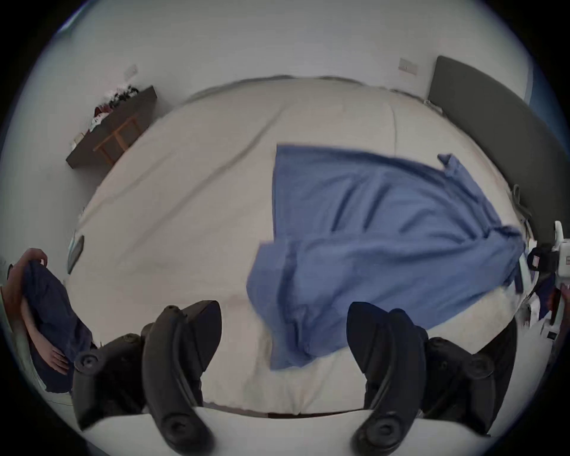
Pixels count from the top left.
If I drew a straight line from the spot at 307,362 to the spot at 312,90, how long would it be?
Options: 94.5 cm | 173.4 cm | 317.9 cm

94.5 cm

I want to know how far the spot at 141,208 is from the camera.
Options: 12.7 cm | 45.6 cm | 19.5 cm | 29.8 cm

29.8 cm

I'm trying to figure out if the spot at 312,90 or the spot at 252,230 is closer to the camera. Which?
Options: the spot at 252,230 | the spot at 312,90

the spot at 252,230

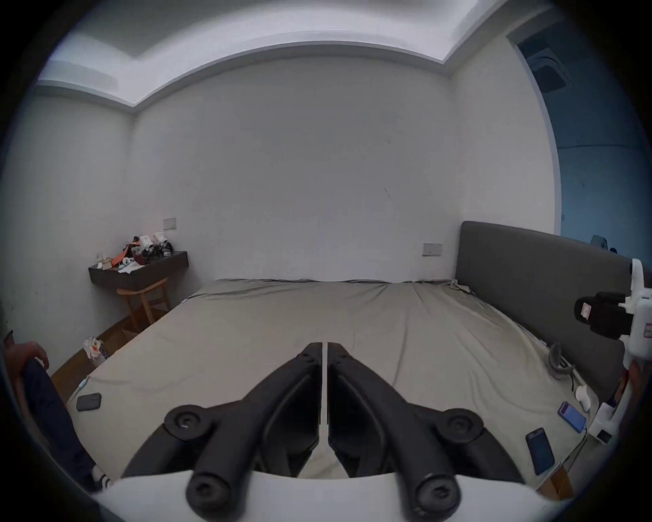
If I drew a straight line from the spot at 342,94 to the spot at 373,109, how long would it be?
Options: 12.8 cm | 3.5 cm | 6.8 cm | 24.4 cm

24.4 cm

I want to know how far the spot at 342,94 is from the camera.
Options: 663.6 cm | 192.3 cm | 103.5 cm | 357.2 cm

103.5 cm

